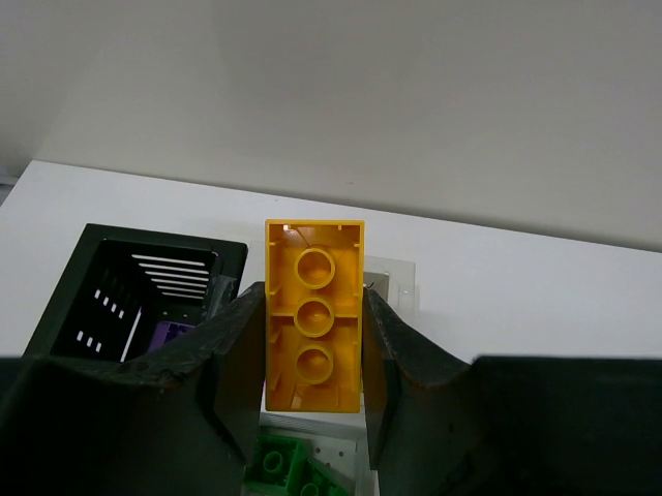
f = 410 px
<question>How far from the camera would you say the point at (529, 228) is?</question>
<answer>roughly 431 mm</answer>
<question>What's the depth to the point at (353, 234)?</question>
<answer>roughly 139 mm</answer>
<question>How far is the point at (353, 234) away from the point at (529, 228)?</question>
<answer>roughly 356 mm</answer>
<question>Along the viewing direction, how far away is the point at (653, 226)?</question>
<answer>roughly 398 mm</answer>
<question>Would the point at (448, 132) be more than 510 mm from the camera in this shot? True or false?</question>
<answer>false</answer>
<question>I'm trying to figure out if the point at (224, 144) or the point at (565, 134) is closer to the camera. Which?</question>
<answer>the point at (565, 134)</answer>
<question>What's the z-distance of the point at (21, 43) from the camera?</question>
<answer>roughly 314 mm</answer>
